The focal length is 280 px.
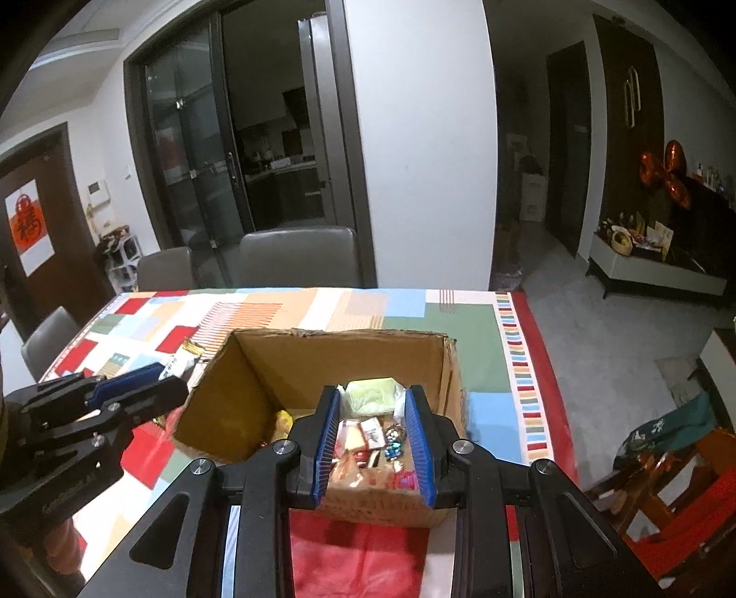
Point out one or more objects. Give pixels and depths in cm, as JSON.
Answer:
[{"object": "pale green wrapped snack", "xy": [370, 394], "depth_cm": 11.8}]

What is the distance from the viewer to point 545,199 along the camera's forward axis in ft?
8.765

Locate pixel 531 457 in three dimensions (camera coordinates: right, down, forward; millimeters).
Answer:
(192, 170, 274)

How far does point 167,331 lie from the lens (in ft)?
1.887

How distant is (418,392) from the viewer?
0.364 feet

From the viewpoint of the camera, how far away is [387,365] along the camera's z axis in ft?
0.924

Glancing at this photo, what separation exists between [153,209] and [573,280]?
3201 mm

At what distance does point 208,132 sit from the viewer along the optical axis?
117.5 cm

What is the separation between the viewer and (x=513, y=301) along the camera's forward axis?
0.527 meters

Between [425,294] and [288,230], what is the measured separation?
0.399 m

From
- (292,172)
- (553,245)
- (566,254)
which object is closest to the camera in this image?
(566,254)

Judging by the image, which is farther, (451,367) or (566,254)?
(566,254)

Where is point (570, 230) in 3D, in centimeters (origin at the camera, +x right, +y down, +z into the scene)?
(194.9, -84.9, 220.6)

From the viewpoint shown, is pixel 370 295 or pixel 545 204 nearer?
pixel 370 295

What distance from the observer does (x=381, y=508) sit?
16.7 centimetres

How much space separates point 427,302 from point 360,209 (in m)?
0.880

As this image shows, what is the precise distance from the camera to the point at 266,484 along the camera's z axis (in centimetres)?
6.0

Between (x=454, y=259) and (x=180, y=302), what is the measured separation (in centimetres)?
119.4
